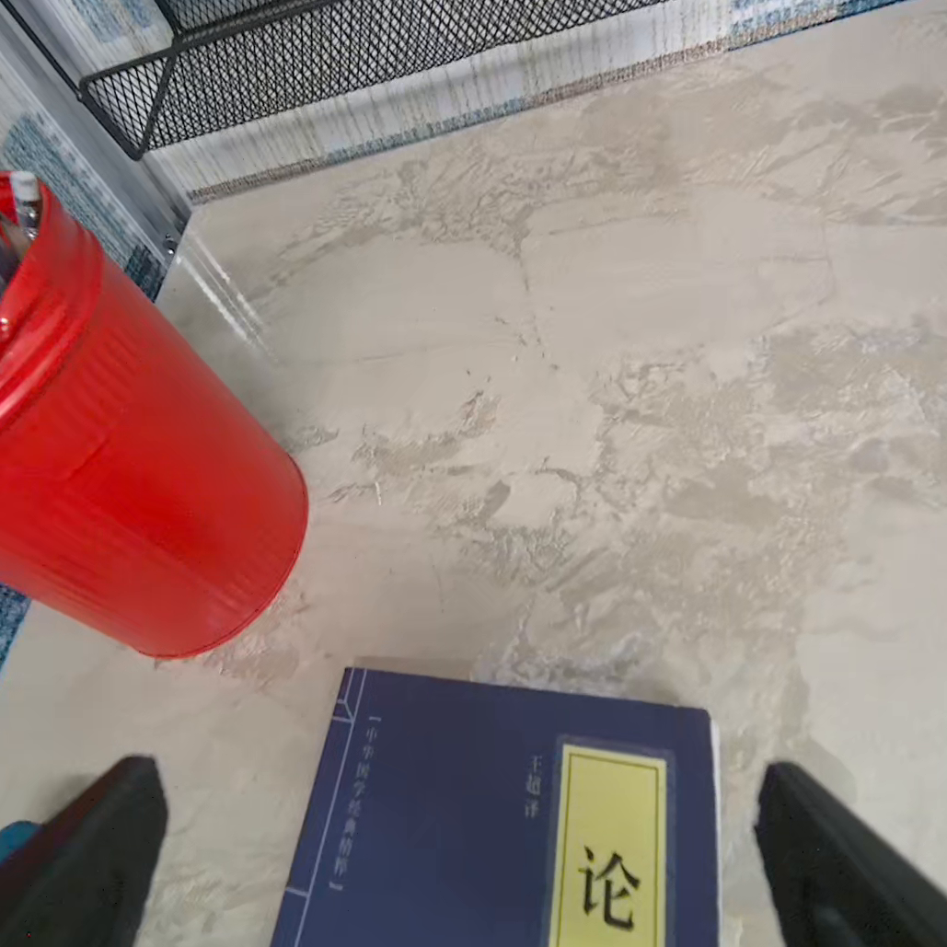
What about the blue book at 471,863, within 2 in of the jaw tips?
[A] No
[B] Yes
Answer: [A] No
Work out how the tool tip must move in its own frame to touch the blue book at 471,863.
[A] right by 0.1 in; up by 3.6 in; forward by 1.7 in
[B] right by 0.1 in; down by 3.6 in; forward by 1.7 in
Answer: [B] right by 0.1 in; down by 3.6 in; forward by 1.7 in
